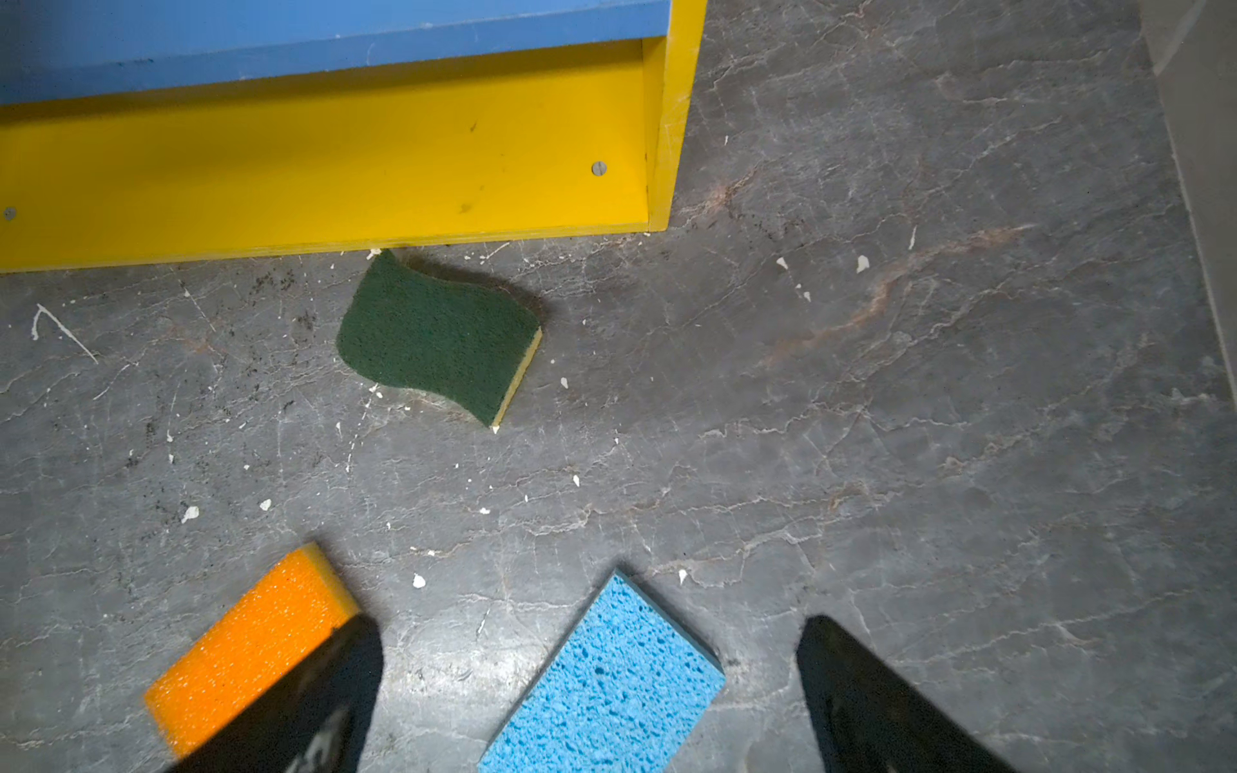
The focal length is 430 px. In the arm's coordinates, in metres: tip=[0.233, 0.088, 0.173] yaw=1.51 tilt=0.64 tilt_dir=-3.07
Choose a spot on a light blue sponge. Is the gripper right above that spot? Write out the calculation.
Light blue sponge: pixel (612, 710)
Spot straight below the gripper: (614, 527)
Gap right in the image: about -0.002 m
Gap up in the image: about -0.085 m
Image right, in the arm's axes = (cos(yaw), sin(yaw)) = (cos(1.51), sin(1.51)) = (0.061, 0.998)
Image up, in the arm's axes = (-sin(yaw), cos(yaw)) = (-0.998, 0.061)
Move = gap right * image right + gap up * image up = -0.002 * (0.061, 0.998) + (-0.085) * (-0.998, 0.061) = (0.085, -0.007) m
Goal = tip + move = (0.233, 0.088) + (0.085, -0.007) = (0.318, 0.081) m
Length of the move = sqrt(0.085^2 + (-0.007)^2) = 0.085 m
Lined up (within 0.02 m)? 0.085 >= 0.02, so no
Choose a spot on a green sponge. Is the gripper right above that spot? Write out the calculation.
Green sponge: pixel (431, 334)
Spot straight below the gripper: (614, 527)
Gap right in the image: about -0.106 m
Gap up in the image: about 0.107 m
Image right, in the arm's axes = (cos(yaw), sin(yaw)) = (cos(1.51), sin(1.51)) = (0.061, 0.998)
Image up, in the arm's axes = (-sin(yaw), cos(yaw)) = (-0.998, 0.061)
Move = gap right * image right + gap up * image up = -0.106 * (0.061, 0.998) + 0.107 * (-0.998, 0.061) = (-0.113, -0.099) m
Goal = tip + move = (0.233, 0.088) + (-0.113, -0.099) = (0.120, -0.011) m
Length of the move = sqrt((-0.113)^2 + (-0.099)^2) = 0.150 m
Lined up (within 0.02 m)? 0.150 >= 0.02, so no
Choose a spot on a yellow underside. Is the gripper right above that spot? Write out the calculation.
Yellow underside: pixel (448, 151)
Spot straight below the gripper: (614, 527)
Gap right in the image: about -0.106 m
Gap up in the image: about 0.227 m
Image right, in the arm's axes = (cos(yaw), sin(yaw)) = (cos(1.51), sin(1.51)) = (0.061, 0.998)
Image up, in the arm's axes = (-sin(yaw), cos(yaw)) = (-0.998, 0.061)
Move = gap right * image right + gap up * image up = -0.106 * (0.061, 0.998) + 0.227 * (-0.998, 0.061) = (-0.233, -0.092) m
Goal = tip + move = (0.233, 0.088) + (-0.233, -0.092) = (0.000, -0.004) m
Length of the move = sqrt((-0.233)^2 + (-0.092)^2) = 0.251 m
Lined up (within 0.02 m)? 0.251 >= 0.02, so no
